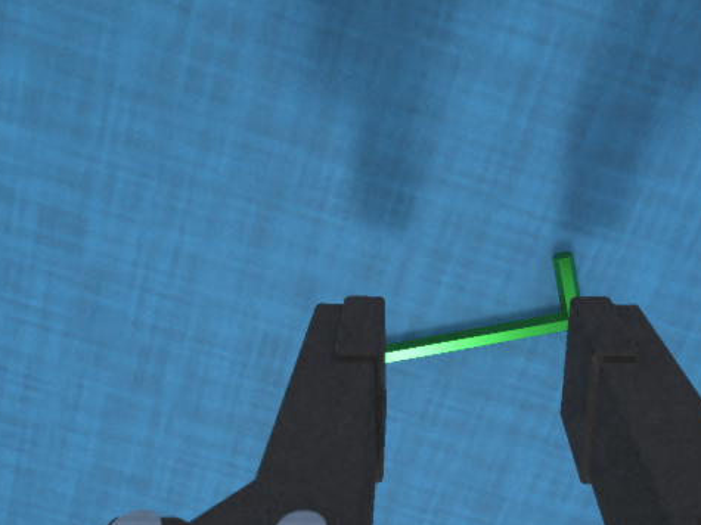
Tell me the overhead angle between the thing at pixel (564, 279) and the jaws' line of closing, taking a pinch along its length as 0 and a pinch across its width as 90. approx. 13°
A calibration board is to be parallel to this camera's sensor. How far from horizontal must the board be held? approx. 22°
